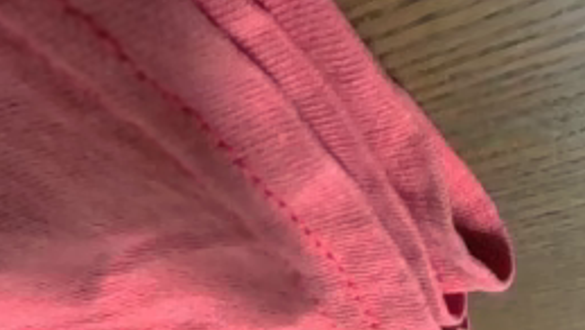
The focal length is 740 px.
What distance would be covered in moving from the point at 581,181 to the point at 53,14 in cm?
6.9

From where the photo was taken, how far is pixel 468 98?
3.30 inches

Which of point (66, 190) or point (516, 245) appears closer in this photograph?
point (66, 190)

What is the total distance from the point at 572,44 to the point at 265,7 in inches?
1.28

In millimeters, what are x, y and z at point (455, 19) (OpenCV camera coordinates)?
(16, -15, 74)

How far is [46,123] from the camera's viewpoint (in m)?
0.078

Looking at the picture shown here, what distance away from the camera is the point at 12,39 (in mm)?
71

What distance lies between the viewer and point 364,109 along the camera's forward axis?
8.0 cm

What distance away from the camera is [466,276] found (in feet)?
0.332

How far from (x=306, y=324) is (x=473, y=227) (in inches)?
1.07

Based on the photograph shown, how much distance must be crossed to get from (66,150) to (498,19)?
0.048 meters

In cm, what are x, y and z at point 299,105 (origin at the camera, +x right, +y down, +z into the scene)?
(0.1, -0.6, 7.8)

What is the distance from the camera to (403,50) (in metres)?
0.078

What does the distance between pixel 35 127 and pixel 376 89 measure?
0.037 metres

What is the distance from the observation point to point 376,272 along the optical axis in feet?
0.309

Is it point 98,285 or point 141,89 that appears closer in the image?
point 141,89

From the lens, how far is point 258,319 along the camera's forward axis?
0.344 ft

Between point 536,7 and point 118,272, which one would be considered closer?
point 536,7

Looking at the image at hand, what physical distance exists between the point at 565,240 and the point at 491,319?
1.12 inches

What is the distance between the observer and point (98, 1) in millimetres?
67

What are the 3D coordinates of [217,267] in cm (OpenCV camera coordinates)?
(-1.0, 1.4, 9.6)
